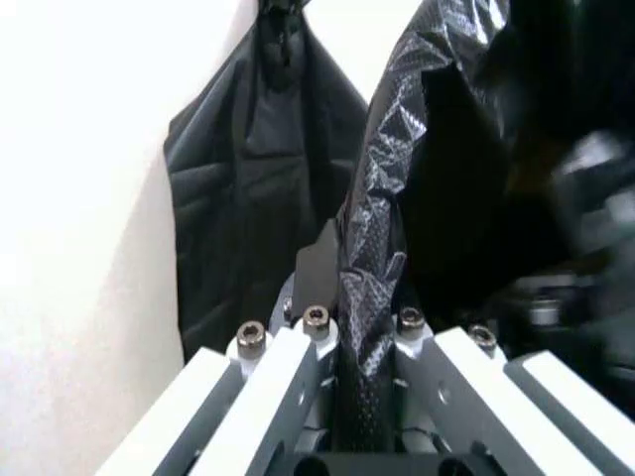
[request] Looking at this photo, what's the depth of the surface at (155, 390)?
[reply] 38.8 cm
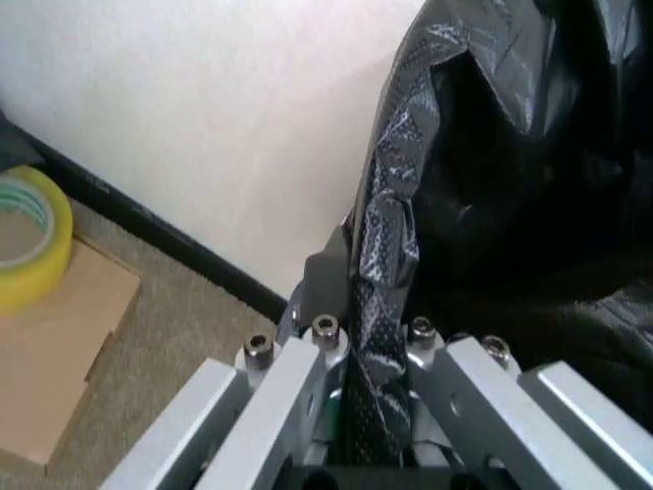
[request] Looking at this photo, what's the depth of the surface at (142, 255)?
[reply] 48.8 cm
